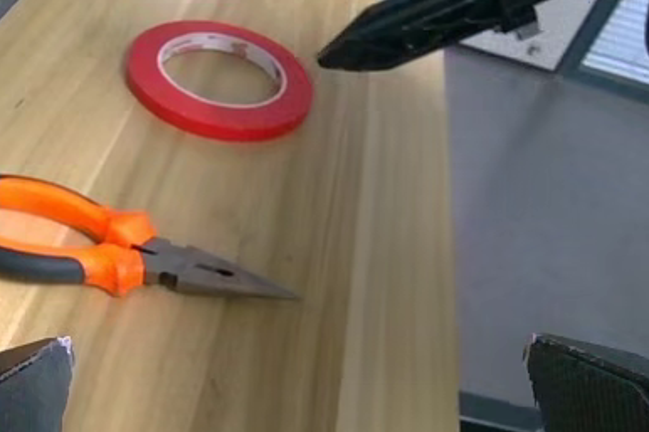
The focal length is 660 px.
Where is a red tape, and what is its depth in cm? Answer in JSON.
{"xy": [271, 118], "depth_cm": 38.9}
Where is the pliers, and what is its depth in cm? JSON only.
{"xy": [130, 258], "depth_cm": 29.0}
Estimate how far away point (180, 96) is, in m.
0.385
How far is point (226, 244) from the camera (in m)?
0.333
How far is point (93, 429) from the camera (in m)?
0.257
